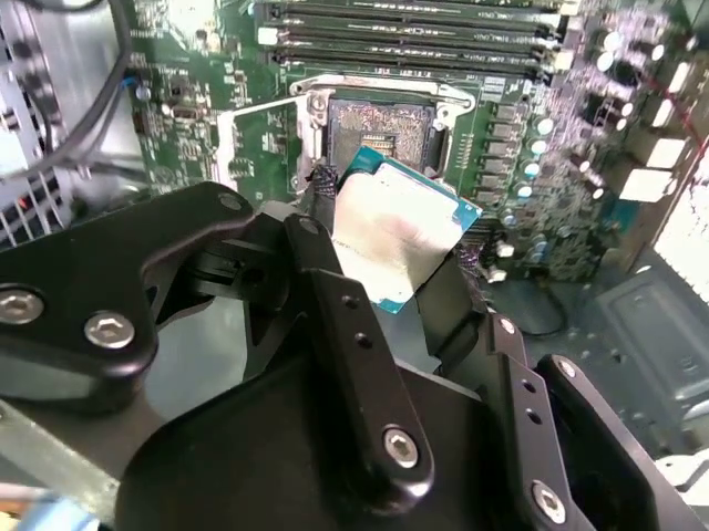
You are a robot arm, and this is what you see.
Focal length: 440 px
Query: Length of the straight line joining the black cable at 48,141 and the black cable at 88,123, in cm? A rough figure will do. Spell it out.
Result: nine centimetres
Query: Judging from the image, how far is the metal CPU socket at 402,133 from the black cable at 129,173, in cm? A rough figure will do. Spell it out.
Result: eighteen centimetres
